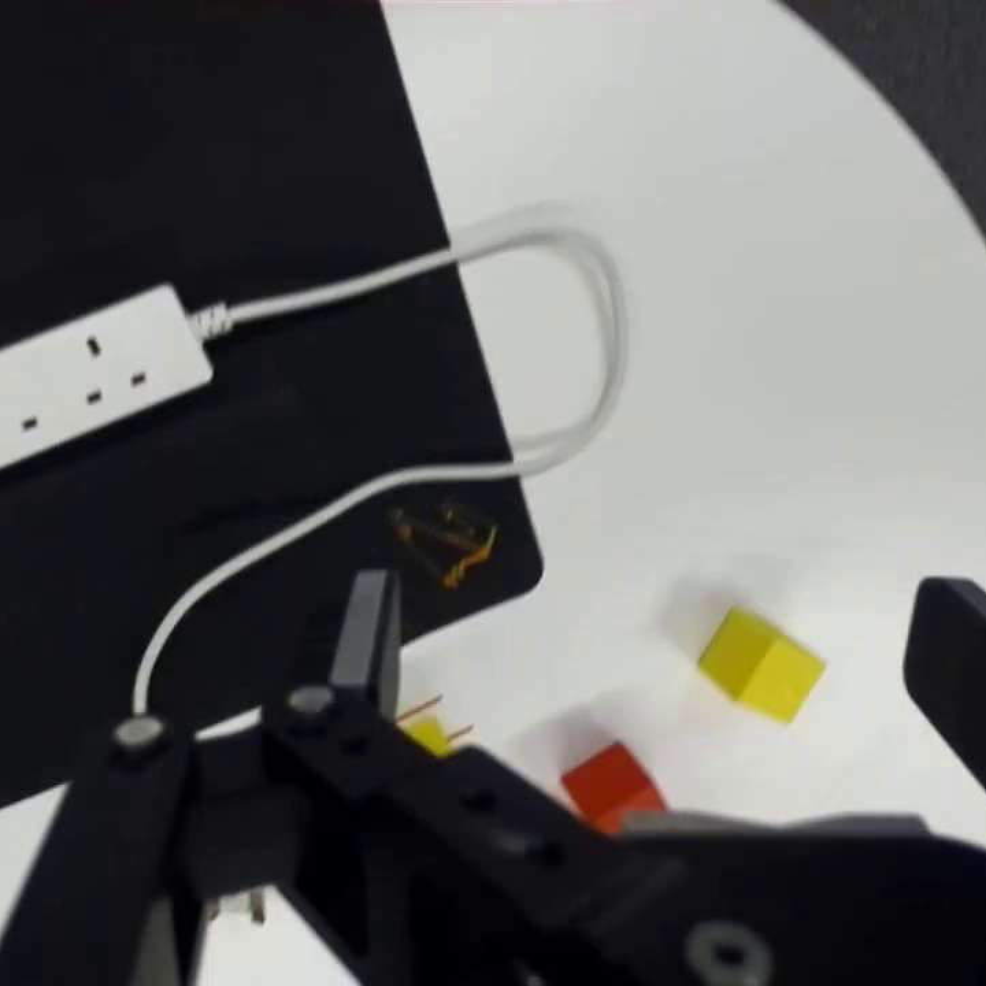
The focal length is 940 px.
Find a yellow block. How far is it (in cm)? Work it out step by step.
Pixel: (757, 662)
Endpoints: (714, 637), (807, 696)
Apparent size = sqrt((807 - 714)^2 + (696 - 637)^2) = 110 px
Real size ≈ 6.7 cm
Depth = focal length * real size / apparent size = 940 * 6.7 / 110 = 57.3 cm
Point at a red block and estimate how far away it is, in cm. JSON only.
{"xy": [611, 789], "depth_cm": 59.6}
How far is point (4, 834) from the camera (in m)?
0.526
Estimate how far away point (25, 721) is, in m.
0.508
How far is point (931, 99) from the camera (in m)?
1.474
